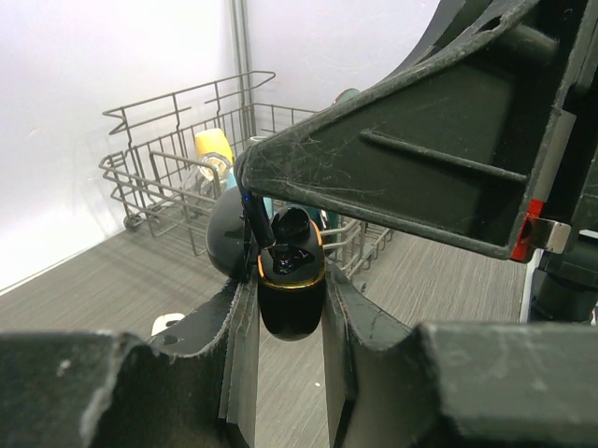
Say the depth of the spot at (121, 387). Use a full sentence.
The distance between the camera and the spot at (121, 387) comes out to 0.036m.
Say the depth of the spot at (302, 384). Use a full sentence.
The distance between the camera and the spot at (302, 384) comes out to 0.424m.
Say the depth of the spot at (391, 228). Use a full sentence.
The distance between the camera and the spot at (391, 228) comes out to 0.109m.
